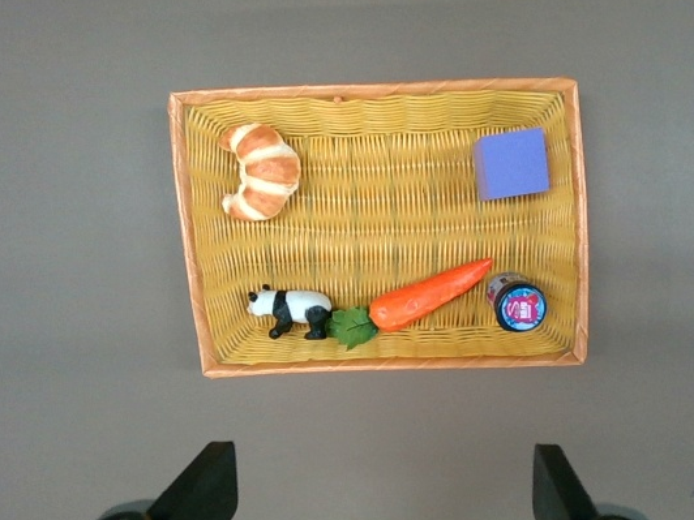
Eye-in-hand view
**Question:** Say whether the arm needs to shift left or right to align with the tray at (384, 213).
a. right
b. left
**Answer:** b

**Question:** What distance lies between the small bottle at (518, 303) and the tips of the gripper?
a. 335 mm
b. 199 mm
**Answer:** a

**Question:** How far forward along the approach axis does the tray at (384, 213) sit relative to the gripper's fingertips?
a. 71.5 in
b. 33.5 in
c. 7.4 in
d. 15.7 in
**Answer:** d

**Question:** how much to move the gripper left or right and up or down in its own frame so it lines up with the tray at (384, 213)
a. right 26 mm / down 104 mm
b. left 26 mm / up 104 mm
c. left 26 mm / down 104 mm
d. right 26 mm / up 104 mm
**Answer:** b

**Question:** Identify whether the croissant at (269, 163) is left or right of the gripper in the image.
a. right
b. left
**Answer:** b

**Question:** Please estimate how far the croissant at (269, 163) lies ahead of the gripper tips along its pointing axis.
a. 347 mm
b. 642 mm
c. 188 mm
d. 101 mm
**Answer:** a

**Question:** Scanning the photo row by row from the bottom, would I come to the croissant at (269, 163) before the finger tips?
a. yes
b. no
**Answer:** b

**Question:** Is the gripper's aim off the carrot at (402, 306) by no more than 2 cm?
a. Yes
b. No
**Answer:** a

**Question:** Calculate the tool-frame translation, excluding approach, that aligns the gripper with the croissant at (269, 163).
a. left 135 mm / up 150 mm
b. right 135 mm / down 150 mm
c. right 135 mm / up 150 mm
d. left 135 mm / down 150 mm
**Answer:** a

